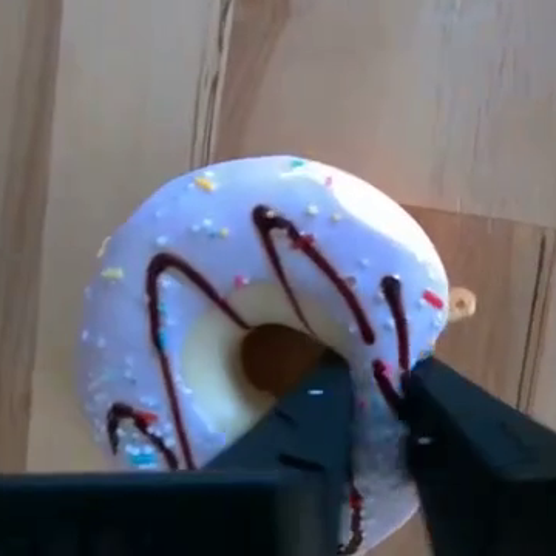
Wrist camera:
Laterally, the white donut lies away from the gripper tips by 22 millimetres to the left.
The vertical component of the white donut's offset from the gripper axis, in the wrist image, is 31 millimetres up.
